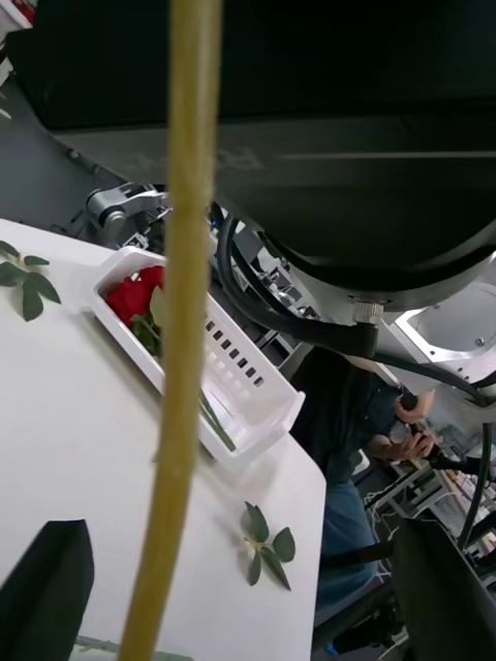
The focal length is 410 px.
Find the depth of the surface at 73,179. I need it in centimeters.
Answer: Estimated at 414.3 centimeters.
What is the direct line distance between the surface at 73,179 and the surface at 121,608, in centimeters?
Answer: ~454.1 centimeters
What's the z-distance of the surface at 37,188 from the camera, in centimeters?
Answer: Depth: 320.5 centimeters.
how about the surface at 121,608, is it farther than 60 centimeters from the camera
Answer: No
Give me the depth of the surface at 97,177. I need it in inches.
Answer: Somewhere near 191.8 inches.
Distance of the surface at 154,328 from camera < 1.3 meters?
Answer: Yes
